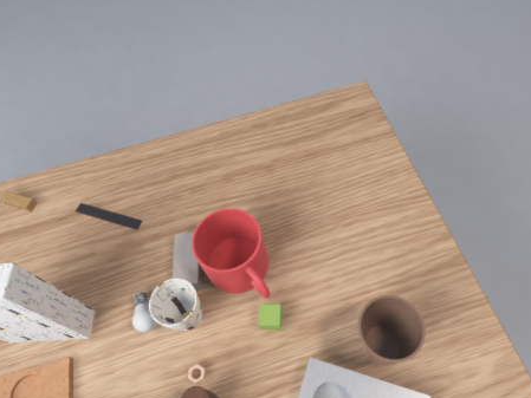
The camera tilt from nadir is 31°.
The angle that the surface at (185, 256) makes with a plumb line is 90°.
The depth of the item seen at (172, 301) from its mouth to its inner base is 6.3 centimeters.
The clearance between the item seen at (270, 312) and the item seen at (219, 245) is 0.7 centimeters.
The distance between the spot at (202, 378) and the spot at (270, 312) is 11.3 centimeters.
